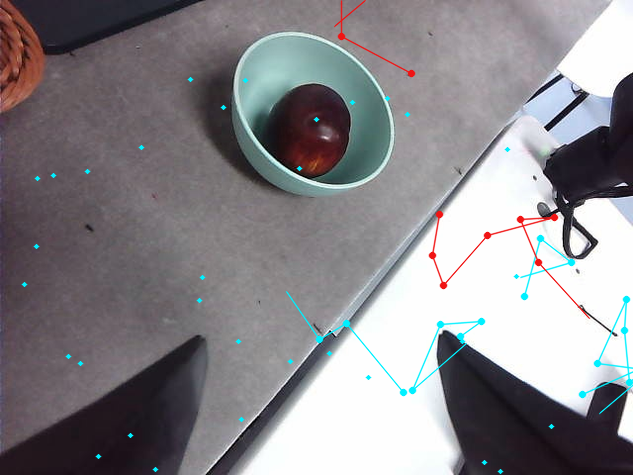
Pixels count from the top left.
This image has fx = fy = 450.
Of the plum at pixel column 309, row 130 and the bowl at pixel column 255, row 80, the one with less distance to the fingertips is the plum.
